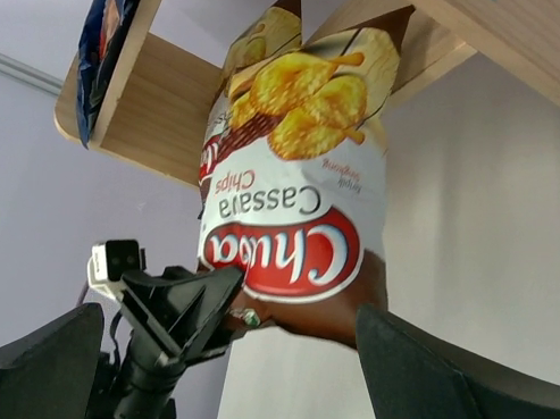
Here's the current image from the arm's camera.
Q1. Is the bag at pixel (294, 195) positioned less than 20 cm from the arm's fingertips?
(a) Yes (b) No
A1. a

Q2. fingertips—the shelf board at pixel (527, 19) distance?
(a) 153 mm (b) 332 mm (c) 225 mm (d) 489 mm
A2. b

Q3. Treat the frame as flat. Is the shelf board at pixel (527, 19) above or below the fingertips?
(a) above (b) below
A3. a

